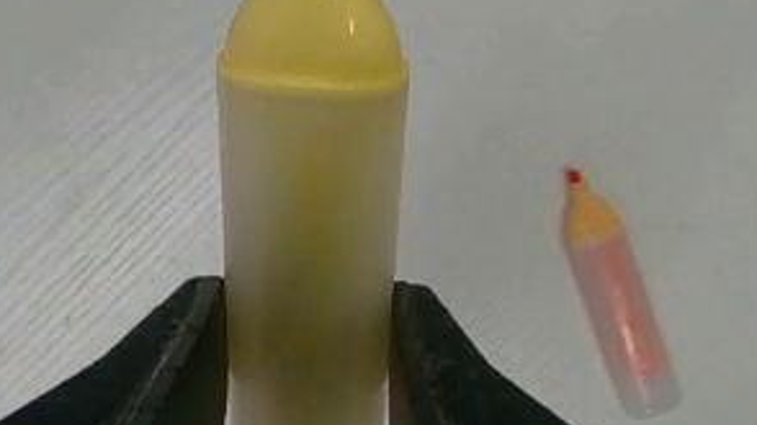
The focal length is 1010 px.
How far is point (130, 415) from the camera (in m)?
0.093
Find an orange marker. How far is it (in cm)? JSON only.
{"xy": [596, 235], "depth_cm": 40.6}
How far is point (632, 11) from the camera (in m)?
0.422
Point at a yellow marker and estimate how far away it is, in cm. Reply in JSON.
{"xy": [315, 75], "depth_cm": 11.7}
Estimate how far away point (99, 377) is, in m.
0.104
